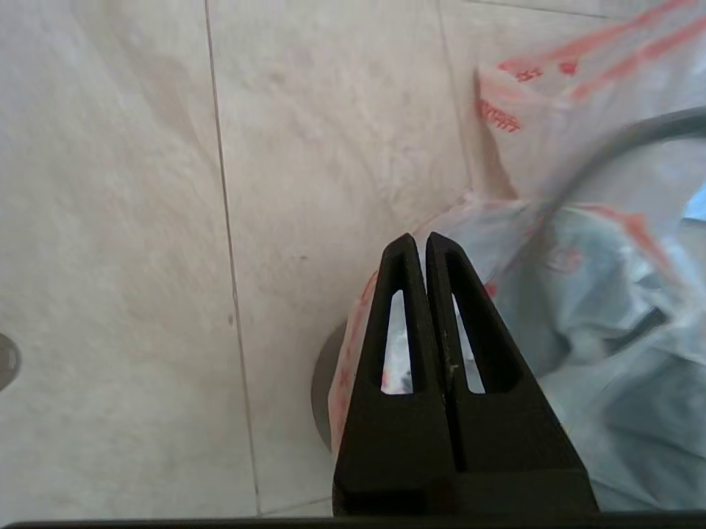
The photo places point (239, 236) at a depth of 0.526 meters.
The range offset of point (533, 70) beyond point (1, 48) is 0.113 meters.
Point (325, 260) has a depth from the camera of 0.542 meters.
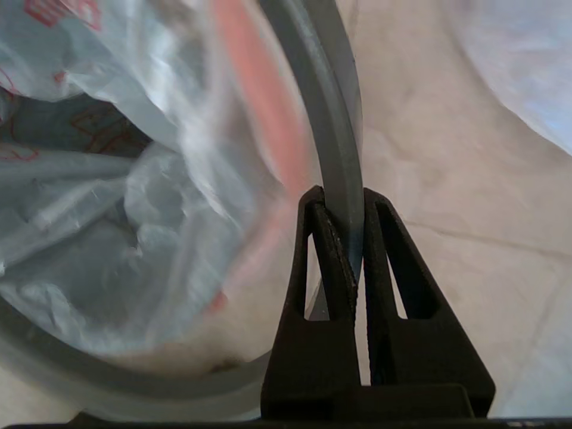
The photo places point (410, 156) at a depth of 0.430 meters.
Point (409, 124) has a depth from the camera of 0.418 meters.
